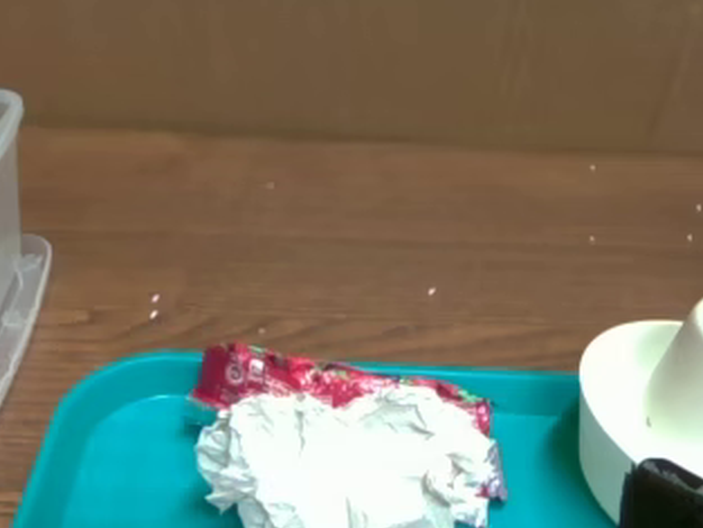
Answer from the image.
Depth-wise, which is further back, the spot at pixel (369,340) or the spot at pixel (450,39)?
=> the spot at pixel (450,39)
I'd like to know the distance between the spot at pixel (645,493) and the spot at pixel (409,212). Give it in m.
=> 0.423 m
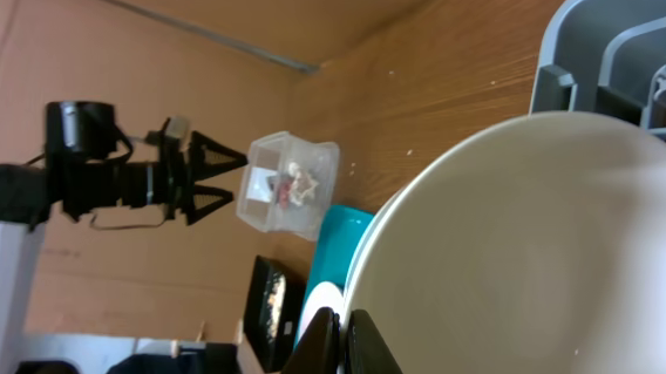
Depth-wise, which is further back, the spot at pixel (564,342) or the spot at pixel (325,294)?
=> the spot at pixel (325,294)
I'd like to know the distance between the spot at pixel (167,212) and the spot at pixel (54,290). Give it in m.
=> 0.732 m
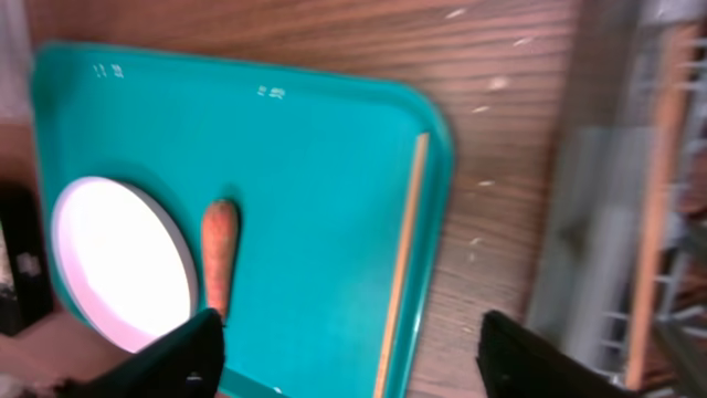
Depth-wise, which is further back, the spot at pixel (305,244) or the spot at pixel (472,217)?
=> the spot at pixel (305,244)
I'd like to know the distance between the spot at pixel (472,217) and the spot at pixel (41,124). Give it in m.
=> 0.427 m
